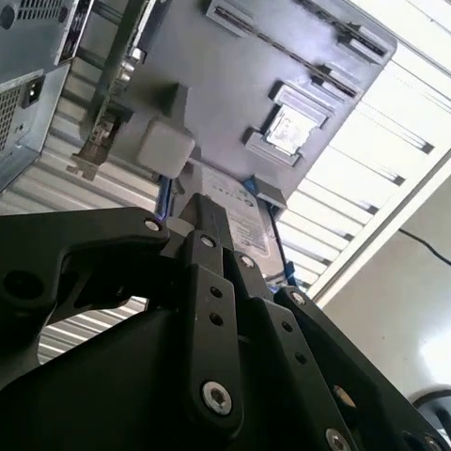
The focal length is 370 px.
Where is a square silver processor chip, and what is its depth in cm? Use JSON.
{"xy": [289, 131], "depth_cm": 33.6}
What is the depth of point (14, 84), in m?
0.218
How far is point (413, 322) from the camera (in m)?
1.419
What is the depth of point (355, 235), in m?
0.417
